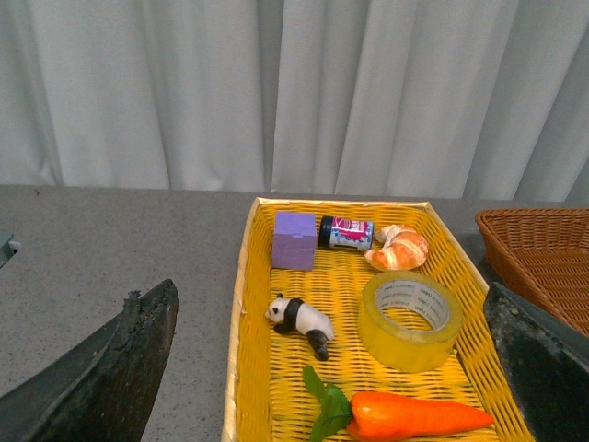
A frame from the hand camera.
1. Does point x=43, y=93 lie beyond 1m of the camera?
no
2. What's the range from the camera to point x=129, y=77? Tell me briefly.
The camera is separated from point x=129, y=77 by 0.592m.
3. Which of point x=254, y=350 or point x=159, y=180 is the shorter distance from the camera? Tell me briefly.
Depth-wise, of point x=254, y=350 and point x=159, y=180, the nearer is point x=254, y=350.
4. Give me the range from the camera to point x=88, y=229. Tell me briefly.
The camera's distance to point x=88, y=229 comes out to 0.588m.
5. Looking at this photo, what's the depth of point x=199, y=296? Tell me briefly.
The image puts point x=199, y=296 at a depth of 0.476m.
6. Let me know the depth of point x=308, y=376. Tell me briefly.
Point x=308, y=376 is at a depth of 0.361m.
